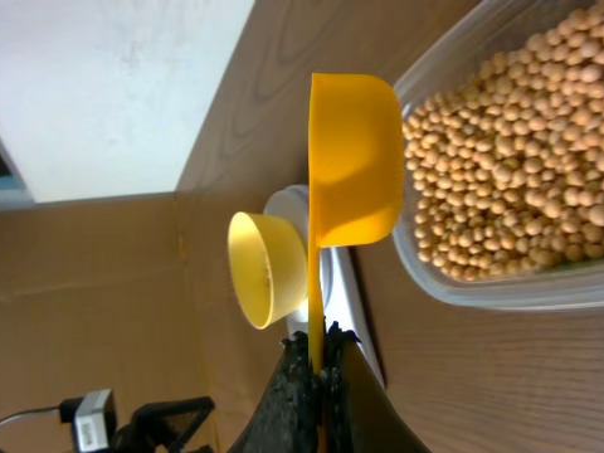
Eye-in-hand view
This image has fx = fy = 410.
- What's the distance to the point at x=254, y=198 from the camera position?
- 614 millimeters
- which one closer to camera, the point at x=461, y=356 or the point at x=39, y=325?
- the point at x=461, y=356
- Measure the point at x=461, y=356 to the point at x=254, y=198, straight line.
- 398 millimeters
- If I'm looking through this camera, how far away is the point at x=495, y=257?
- 184 millimeters
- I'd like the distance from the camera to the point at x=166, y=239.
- 1169 millimeters
